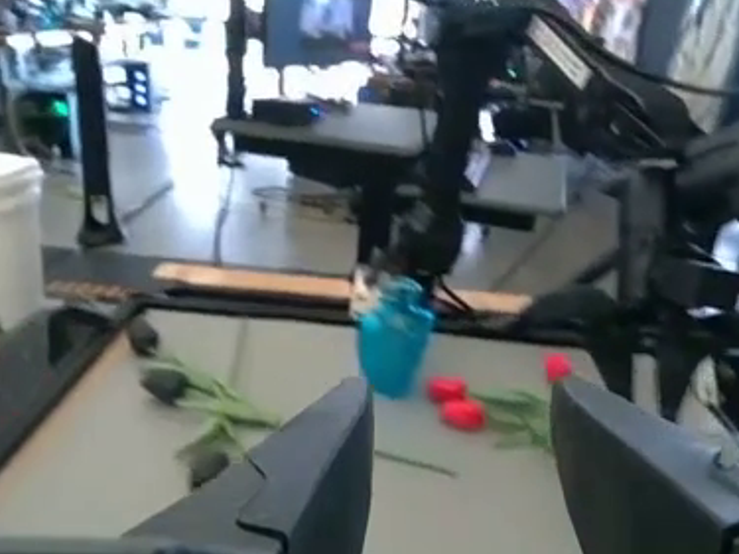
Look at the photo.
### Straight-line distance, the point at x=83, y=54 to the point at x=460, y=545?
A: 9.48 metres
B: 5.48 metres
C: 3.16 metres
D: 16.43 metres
C: 3.16 metres

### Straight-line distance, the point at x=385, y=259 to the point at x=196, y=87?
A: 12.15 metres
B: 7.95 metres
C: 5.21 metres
C: 5.21 metres

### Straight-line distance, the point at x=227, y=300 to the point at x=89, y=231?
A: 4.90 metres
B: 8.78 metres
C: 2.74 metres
C: 2.74 metres

